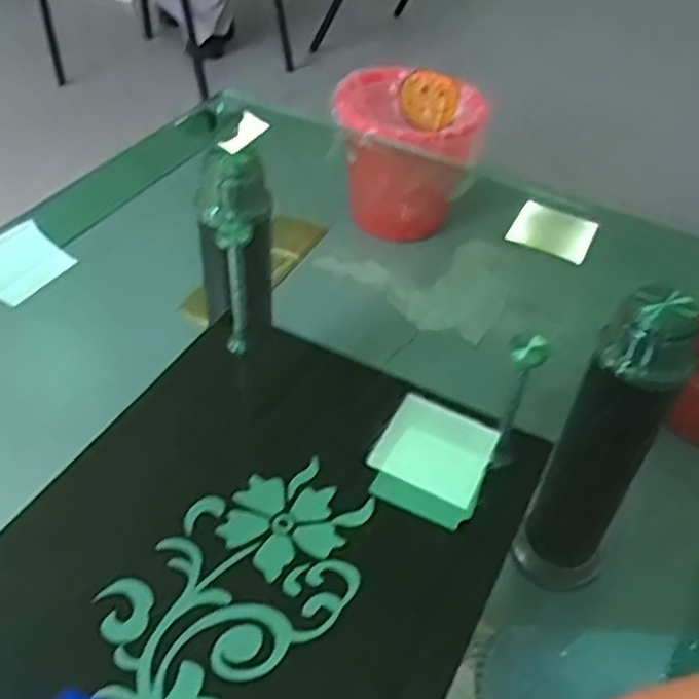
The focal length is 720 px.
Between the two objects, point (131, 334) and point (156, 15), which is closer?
point (131, 334)

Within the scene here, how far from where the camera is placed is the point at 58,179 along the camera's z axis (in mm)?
2001

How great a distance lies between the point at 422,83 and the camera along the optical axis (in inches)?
57.64

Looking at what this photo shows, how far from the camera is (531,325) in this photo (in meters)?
1.337

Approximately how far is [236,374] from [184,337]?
13.46 inches

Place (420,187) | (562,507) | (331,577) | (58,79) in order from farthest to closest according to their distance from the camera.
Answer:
(58,79) > (420,187) > (562,507) > (331,577)

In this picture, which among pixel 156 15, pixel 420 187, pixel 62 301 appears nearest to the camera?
pixel 62 301

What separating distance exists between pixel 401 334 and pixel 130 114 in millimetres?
1147

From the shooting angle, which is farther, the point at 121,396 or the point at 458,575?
the point at 121,396

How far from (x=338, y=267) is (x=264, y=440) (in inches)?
23.07

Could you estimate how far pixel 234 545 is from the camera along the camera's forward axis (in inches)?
25.75

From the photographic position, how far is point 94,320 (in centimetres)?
115.5

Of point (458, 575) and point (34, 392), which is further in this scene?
point (34, 392)

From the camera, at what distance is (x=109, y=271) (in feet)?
3.684

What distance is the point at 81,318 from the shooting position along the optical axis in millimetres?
1149

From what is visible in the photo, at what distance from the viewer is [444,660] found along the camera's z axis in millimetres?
807

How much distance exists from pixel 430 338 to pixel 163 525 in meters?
0.594

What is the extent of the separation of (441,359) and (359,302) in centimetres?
20.2

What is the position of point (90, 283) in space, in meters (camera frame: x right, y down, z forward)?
(-0.400, -0.103, 1.119)

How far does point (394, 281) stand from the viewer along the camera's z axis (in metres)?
1.326

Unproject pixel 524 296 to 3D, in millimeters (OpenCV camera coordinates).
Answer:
(355, -107, 1465)

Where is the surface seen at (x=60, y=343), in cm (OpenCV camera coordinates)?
(-46.3, -0.9, 115.8)

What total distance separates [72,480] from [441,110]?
1009 mm
